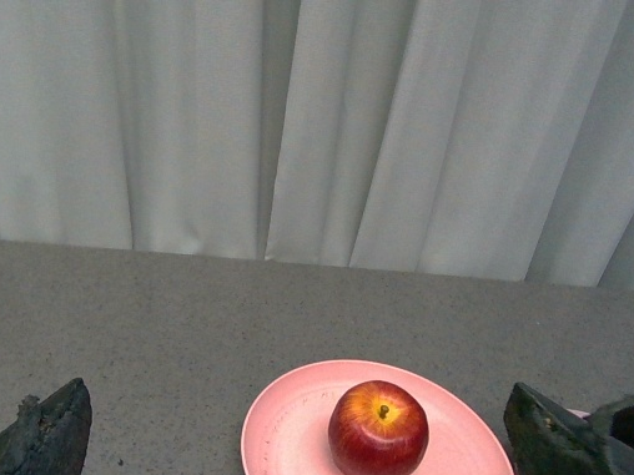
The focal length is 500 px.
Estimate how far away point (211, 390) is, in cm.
50.8
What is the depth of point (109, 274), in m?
0.692
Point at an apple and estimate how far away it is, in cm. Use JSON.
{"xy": [377, 424], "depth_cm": 38.2}
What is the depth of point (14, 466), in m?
0.072
